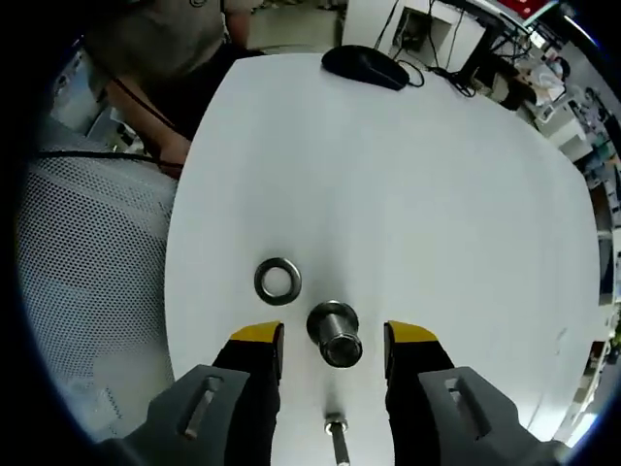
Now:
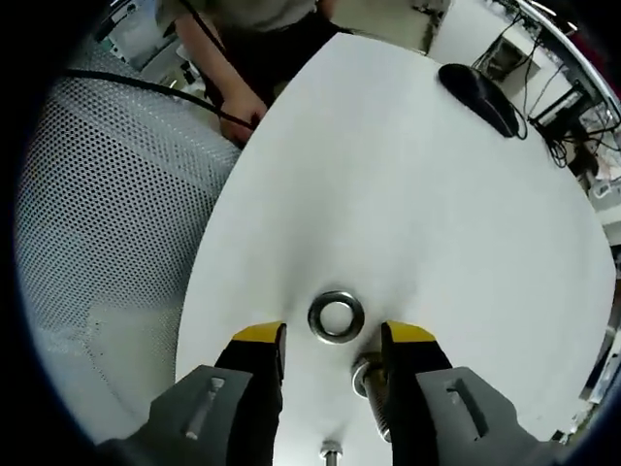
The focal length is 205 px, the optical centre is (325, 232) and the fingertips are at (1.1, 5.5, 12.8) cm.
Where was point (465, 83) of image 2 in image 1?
[349, 62]
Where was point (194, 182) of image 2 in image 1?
[151, 216]
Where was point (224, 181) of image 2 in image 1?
[171, 208]
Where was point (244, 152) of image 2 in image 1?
[180, 180]
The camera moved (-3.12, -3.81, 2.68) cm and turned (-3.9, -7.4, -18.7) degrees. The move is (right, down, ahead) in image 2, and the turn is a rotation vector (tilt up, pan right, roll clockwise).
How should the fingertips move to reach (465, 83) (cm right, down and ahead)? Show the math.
Same point in image 1: (349, 62)
Lens distortion: too large to triangulate
Estimated depth ≈ 13.3 cm
Right of the camera ≈ 14.7 cm
Down from the camera ≈ -15.6 cm
Offset = (right, down, depth) - fingertips = (14.7, -15.6, 13.3) - (1.1, 5.5, 12.8) = (13.6, -21.1, 0.5) cm
Between the fingers? no
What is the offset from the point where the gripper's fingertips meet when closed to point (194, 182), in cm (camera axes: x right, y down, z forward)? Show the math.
Same point in image 1: (151, 216)
Lens distortion: too large to triangulate
Estimated depth ≈ 13.8 cm
Right of the camera ≈ -10.6 cm
Down from the camera ≈ -4.1 cm
Offset = (right, down, depth) - fingertips = (-10.6, -4.1, 13.8) - (1.1, 5.5, 12.8) = (-11.7, -9.6, 1.0) cm
Between the fingers? no
